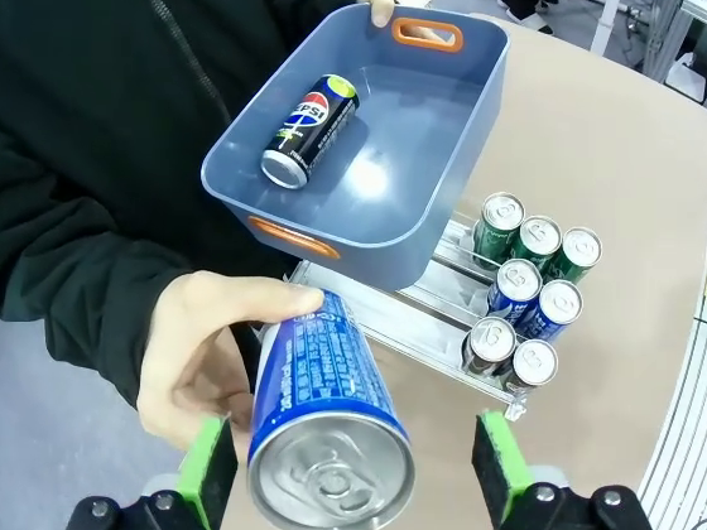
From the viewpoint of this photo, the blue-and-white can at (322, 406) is 5.6 in away.
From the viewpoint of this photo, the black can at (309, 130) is 16.0 in away.
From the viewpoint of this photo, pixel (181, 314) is 8.9 in away.
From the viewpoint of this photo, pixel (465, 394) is 22.9 in away.
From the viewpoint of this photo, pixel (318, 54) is 17.4 in away.
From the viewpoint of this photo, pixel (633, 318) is 23.1 in away.
